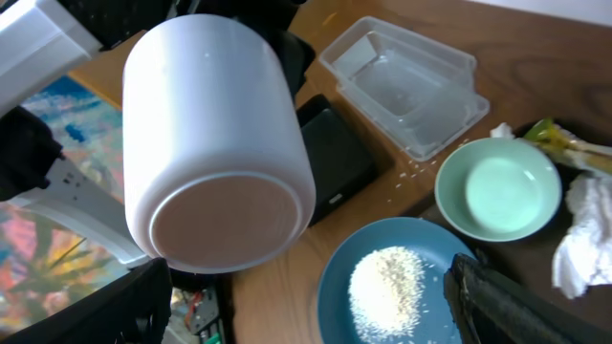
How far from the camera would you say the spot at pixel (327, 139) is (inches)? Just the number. 25.2
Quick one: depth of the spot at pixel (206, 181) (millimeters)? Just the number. 93
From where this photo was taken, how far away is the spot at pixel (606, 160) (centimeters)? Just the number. 32.6
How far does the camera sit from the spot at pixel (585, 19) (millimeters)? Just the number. 450
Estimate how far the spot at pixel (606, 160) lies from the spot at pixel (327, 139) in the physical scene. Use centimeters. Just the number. 41.8
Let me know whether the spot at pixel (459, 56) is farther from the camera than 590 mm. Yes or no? No
